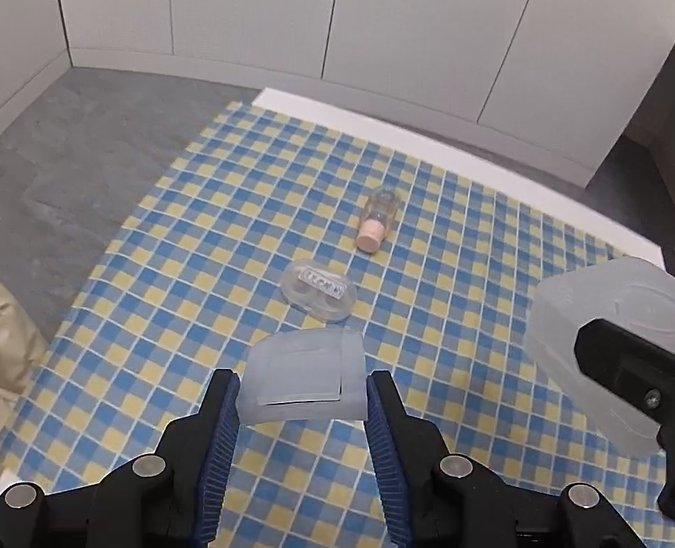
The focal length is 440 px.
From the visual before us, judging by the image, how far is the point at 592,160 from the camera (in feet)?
3.84

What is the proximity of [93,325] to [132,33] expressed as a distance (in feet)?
4.01

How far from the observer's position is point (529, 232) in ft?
1.36

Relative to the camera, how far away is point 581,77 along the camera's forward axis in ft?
3.18

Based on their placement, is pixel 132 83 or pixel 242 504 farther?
pixel 132 83

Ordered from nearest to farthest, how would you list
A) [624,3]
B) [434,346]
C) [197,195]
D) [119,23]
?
[434,346] < [197,195] < [624,3] < [119,23]

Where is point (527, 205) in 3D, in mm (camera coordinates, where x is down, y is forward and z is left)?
(-73, 439, -207)

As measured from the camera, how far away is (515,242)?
405mm

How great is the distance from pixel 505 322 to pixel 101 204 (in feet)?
2.95

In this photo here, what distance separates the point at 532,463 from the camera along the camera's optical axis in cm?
28.2

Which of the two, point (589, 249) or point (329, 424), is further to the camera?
point (589, 249)

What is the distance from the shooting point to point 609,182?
133.4cm

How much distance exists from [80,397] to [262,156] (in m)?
0.27

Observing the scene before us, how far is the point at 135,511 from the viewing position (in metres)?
0.06

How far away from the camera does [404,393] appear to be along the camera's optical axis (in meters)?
0.30

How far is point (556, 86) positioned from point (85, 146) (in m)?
1.29

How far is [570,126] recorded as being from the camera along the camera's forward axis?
1103 millimetres

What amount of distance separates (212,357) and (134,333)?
0.06m

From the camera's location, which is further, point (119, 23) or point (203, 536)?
point (119, 23)

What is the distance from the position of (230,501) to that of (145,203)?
0.26m

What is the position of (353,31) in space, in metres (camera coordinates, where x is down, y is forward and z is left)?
(-0.639, 1.027, -0.055)

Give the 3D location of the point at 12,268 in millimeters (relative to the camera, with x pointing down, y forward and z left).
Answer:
(-13, 760, 705)

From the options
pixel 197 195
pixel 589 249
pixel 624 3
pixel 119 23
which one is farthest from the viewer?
pixel 119 23
